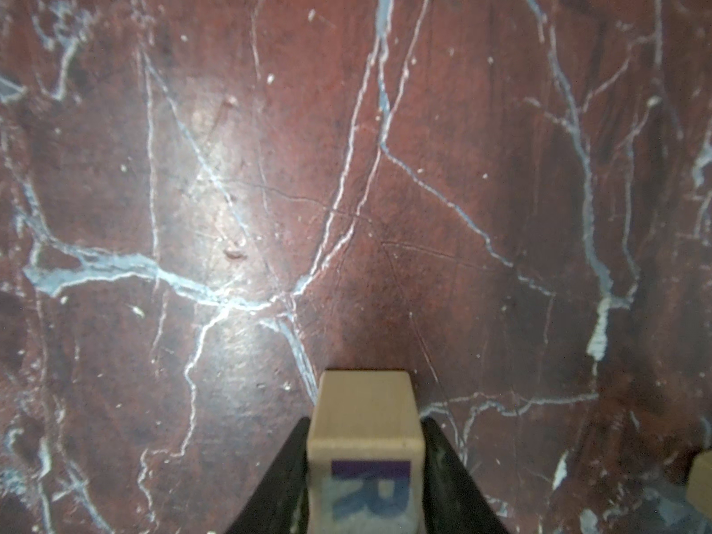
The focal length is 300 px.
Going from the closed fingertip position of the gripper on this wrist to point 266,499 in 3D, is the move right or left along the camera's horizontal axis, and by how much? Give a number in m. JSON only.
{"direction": "left", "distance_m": 0.023}

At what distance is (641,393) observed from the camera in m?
0.102

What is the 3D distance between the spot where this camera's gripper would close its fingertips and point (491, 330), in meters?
0.051

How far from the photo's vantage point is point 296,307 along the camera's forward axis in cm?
9.8

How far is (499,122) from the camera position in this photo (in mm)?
82

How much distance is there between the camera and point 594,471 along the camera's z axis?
0.110 meters

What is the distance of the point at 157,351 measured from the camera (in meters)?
0.103

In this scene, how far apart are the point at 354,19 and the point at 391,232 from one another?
5.3 cm

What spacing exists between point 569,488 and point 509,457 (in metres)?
0.028

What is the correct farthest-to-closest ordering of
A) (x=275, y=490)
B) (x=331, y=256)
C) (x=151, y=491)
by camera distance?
1. (x=151, y=491)
2. (x=331, y=256)
3. (x=275, y=490)

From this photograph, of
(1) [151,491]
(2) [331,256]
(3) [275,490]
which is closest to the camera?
(3) [275,490]

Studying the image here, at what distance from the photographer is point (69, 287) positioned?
0.322ft

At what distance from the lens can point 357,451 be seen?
0.244 ft

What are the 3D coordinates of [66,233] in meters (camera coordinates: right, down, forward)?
(-0.088, -0.009, 0.094)

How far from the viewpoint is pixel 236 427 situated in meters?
0.110

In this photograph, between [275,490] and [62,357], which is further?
[62,357]

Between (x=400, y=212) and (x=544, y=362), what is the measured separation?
0.226 ft

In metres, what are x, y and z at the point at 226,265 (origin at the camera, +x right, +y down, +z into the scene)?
(-0.040, 0.000, 0.095)

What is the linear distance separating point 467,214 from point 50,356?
0.471 feet

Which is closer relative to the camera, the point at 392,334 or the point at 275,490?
the point at 275,490

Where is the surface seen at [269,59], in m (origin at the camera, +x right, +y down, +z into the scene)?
(-0.023, -0.052, 0.080)

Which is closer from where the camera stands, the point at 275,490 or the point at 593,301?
the point at 275,490

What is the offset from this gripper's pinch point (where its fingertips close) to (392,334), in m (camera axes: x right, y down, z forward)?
(0.009, -0.028, 0.003)

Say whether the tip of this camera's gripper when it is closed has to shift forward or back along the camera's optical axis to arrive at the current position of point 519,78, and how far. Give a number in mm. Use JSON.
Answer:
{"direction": "back", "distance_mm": 17}

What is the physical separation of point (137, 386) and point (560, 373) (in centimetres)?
14.6

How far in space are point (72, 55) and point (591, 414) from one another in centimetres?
19.0

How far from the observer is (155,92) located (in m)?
0.083
